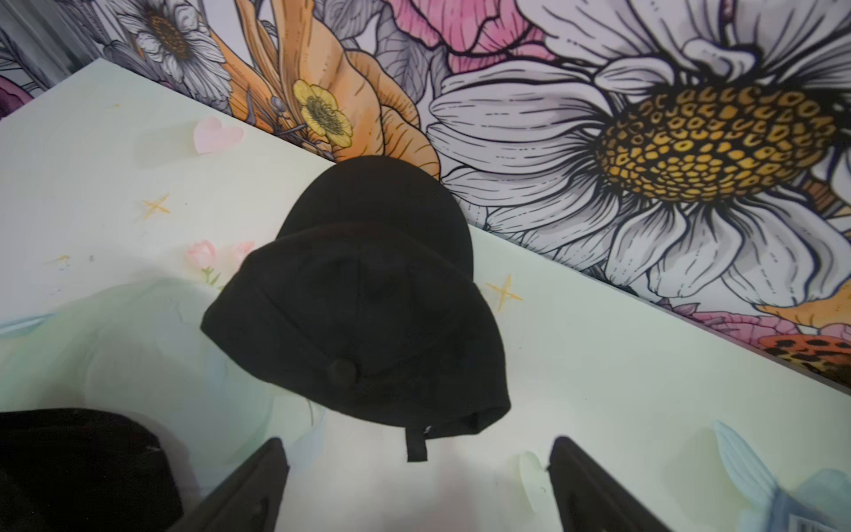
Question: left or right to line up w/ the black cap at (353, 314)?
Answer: Left.

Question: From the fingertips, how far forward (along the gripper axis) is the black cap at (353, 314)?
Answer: 0.088 m.

